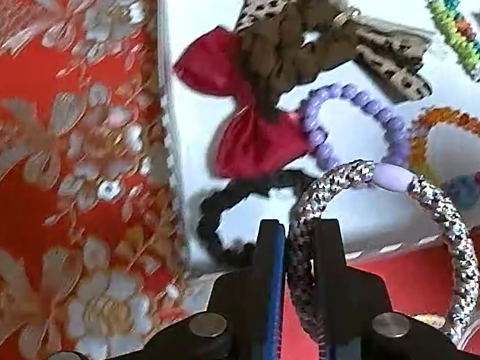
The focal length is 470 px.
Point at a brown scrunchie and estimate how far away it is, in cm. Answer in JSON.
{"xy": [277, 58], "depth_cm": 27.0}
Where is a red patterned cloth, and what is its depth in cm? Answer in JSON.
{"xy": [32, 236], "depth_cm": 22.9}
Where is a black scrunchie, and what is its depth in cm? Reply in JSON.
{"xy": [217, 202], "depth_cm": 23.6}
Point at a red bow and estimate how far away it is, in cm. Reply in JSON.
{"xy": [255, 147], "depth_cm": 25.9}
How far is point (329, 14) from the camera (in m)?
0.31
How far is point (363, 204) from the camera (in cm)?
26.2
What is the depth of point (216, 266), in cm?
22.7
